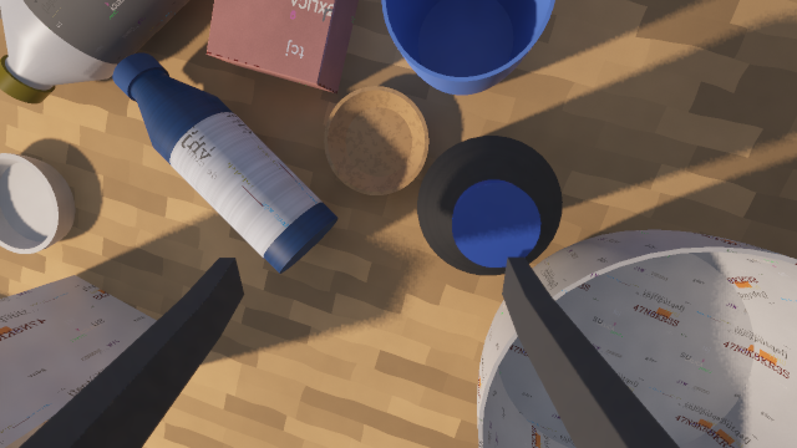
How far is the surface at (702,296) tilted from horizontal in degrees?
0°
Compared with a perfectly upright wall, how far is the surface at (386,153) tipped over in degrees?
90°
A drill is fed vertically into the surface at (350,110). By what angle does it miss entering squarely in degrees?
45°
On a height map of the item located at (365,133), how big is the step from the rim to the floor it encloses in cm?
1.0 cm
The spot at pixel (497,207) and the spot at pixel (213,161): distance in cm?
18.1 cm
